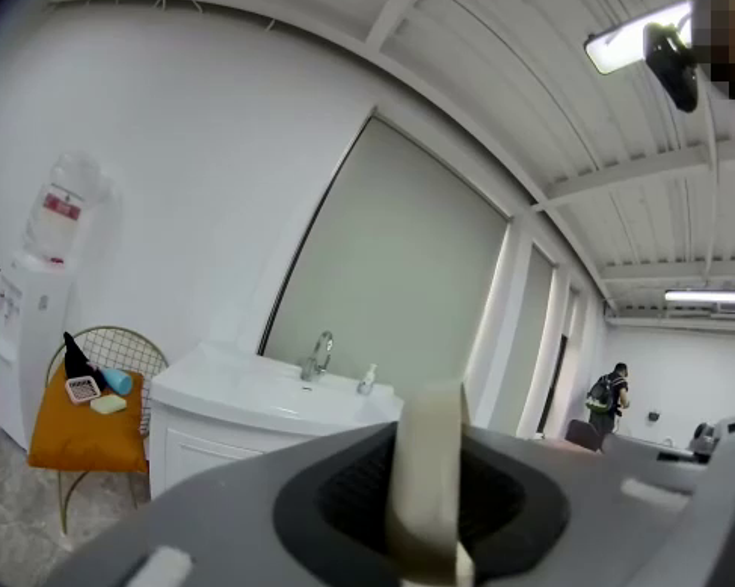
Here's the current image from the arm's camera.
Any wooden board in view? No
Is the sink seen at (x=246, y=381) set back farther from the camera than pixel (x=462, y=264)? No
